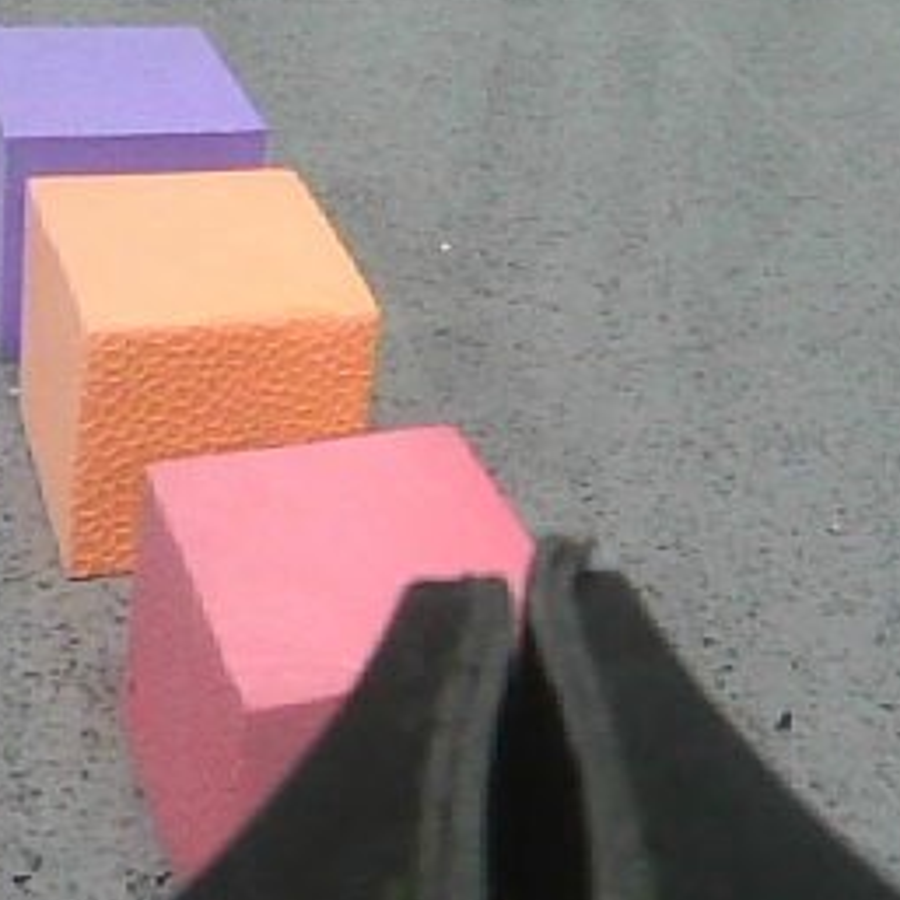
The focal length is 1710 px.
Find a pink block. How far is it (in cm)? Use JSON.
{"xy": [278, 558], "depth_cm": 27.4}
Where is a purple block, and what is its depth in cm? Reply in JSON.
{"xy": [61, 103], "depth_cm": 40.0}
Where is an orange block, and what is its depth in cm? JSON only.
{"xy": [201, 313], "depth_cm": 33.1}
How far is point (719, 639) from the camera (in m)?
0.37
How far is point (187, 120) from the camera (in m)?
0.40
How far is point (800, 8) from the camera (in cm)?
71.9
